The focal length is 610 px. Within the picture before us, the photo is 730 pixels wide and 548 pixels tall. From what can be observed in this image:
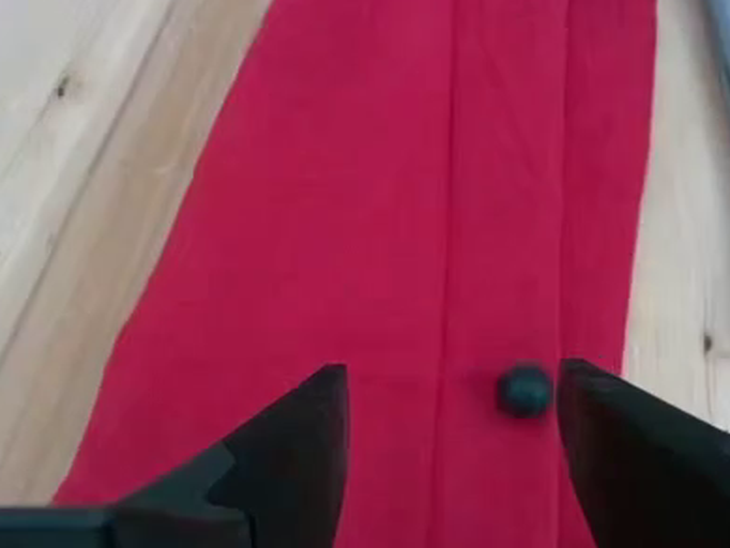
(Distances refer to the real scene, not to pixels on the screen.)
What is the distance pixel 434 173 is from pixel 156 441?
0.12m

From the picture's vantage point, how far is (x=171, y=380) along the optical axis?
163mm

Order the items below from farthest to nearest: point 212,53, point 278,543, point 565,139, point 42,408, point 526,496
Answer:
point 212,53
point 565,139
point 42,408
point 526,496
point 278,543

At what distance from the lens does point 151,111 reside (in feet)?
0.73

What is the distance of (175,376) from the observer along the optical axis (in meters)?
0.16

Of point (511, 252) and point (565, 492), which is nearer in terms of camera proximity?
point (565, 492)

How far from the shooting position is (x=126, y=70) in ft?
0.76

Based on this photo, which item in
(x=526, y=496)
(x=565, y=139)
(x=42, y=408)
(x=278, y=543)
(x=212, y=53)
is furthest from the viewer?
(x=212, y=53)

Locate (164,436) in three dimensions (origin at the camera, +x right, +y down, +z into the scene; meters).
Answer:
(-0.051, 0.041, 0.156)

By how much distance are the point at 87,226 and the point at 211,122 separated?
0.184 ft

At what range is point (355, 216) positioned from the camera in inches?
7.54

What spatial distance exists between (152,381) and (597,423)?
0.12 metres

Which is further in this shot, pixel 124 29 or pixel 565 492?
pixel 124 29

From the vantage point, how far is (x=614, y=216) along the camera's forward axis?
199 mm

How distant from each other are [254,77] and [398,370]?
121mm

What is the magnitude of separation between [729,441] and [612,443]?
0.049ft

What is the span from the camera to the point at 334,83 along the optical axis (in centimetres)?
21.8

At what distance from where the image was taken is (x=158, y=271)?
0.597 ft

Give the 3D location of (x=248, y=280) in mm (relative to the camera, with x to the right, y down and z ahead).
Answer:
(-34, 2, 179)

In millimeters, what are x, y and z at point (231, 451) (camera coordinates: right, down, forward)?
(-16, 21, 72)

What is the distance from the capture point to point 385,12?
235 mm
